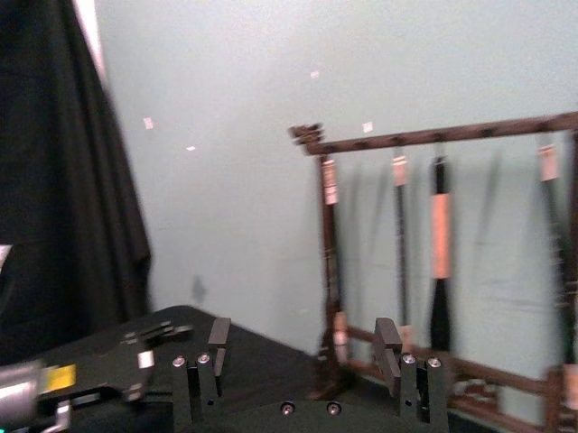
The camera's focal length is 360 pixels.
camera distance difference the spot at x=478, y=354 vs the spot at x=532, y=384: 8.2 cm
d(the spot at x=532, y=384, the spot at x=472, y=72): 30.5 cm
farther item, the spot at x=472, y=72 vs the spot at x=182, y=386: the spot at x=472, y=72
the spot at x=568, y=131 distance from lens: 27.3 cm
distance from camera to the spot at x=436, y=355: 34.5 cm
lens-to-spot at x=508, y=170 distance: 35.1 cm
